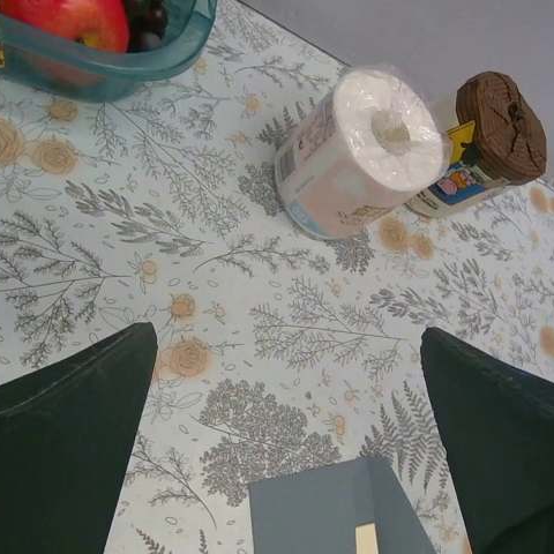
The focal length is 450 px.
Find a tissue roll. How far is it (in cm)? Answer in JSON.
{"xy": [371, 147], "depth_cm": 33.1}
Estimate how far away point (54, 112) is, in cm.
33.5
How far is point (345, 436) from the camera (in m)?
0.387
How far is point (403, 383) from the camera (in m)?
0.431
